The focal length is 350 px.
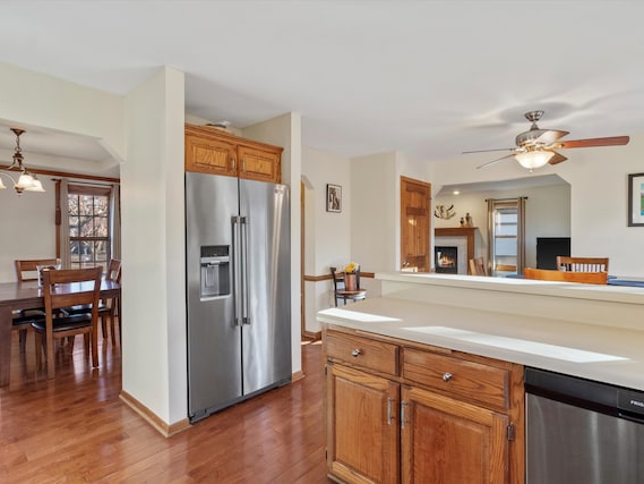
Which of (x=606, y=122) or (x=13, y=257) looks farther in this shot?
(x=13, y=257)

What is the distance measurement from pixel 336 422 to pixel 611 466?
1.11m

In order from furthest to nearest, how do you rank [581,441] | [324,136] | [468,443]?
[324,136], [468,443], [581,441]

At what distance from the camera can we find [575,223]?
4.27 meters

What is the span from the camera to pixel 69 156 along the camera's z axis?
501 cm

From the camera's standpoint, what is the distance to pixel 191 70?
2.41m

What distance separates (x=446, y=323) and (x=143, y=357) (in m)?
2.23

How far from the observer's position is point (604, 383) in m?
1.05

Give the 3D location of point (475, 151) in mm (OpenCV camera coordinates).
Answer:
(1947, -1145, 4417)

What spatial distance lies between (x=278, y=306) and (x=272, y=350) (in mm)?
376

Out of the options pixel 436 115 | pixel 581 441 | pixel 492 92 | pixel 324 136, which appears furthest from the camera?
pixel 324 136

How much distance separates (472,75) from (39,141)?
4.62 metres

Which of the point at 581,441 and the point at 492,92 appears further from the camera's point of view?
the point at 492,92

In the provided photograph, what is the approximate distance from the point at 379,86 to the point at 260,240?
153 centimetres

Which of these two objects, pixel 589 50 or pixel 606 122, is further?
pixel 606 122

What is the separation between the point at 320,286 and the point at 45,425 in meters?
3.01

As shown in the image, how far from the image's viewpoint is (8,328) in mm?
3147

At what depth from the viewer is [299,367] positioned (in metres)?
3.33

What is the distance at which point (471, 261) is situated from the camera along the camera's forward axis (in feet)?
14.9

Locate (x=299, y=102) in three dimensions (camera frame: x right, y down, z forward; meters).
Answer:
(-0.19, -1.18, 2.99)

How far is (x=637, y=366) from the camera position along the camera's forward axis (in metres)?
1.06

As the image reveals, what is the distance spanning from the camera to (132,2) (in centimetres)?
169

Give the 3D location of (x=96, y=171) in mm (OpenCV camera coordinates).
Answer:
(-3428, -1069, 5406)
